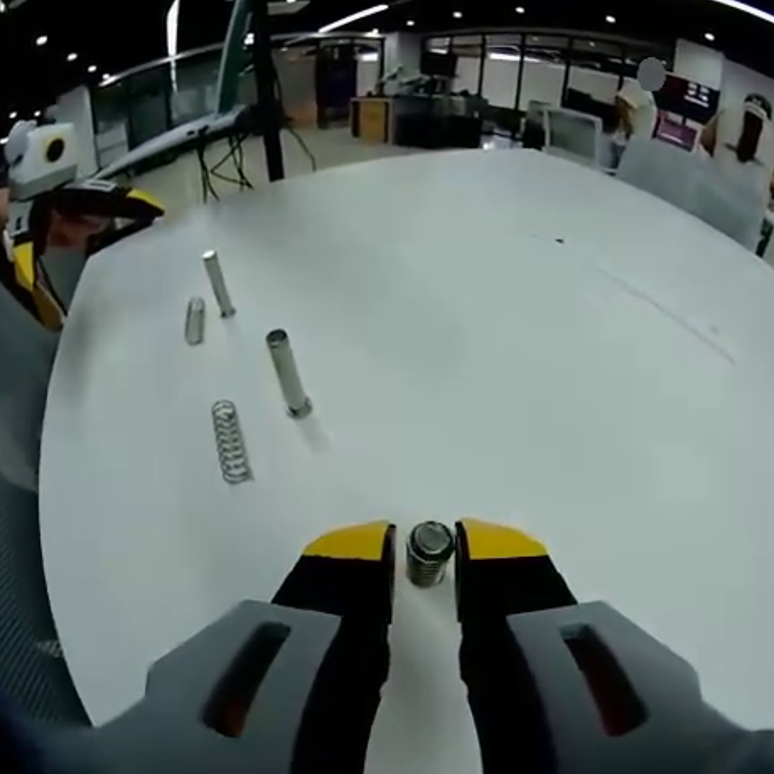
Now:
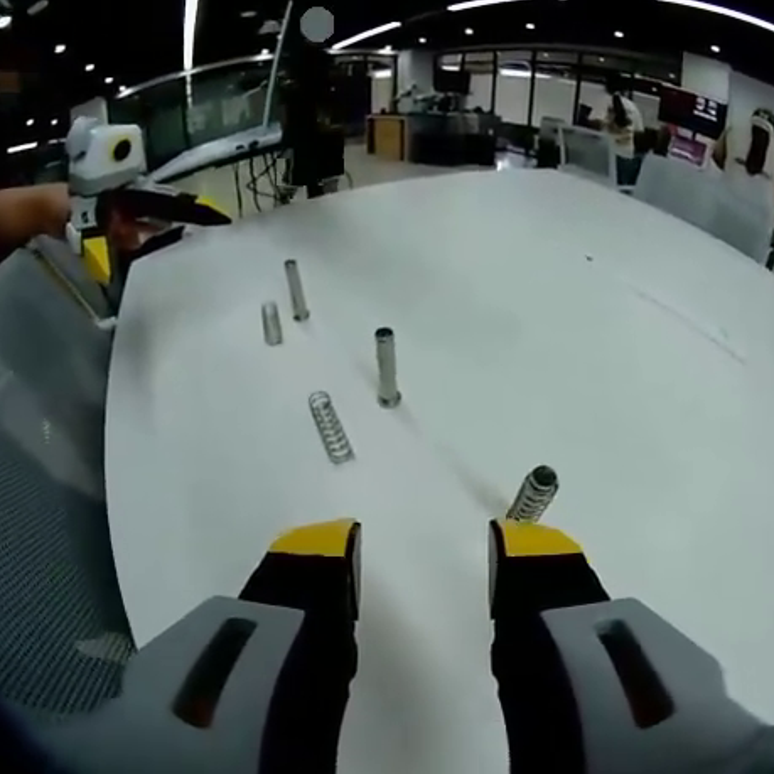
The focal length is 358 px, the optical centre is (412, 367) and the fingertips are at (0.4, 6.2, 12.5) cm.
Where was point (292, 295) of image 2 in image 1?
[215, 292]
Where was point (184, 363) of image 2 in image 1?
[117, 363]
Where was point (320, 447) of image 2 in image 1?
[217, 465]
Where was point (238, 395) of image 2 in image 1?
[154, 400]
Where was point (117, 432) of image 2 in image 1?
[53, 441]
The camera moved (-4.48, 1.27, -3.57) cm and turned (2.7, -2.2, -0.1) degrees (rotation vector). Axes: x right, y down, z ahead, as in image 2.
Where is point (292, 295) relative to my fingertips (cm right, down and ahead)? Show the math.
Same point in image 1: (215, 292)
Lens distortion: too large to triangulate
Estimated depth ≈ 30.6 cm
Right of the camera ≈ -10.8 cm
Down from the camera ≈ -6.5 cm
From the fingertips = (right, down, depth) − fingertips = (-10.8, -6.5, 30.6) − (0.4, 6.2, 12.5) = (-11.2, -12.7, 18.1) cm
Between the fingers? no
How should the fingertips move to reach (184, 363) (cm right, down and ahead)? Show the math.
Same point in image 1: (117, 363)
Lens distortion: too large to triangulate
Estimated depth ≈ 27.8 cm
Right of the camera ≈ -20.7 cm
Down from the camera ≈ -0.4 cm
From the fingertips = (right, down, depth) − fingertips = (-20.7, -0.4, 27.8) − (0.4, 6.2, 12.5) = (-21.1, -6.6, 15.3) cm
Between the fingers? no
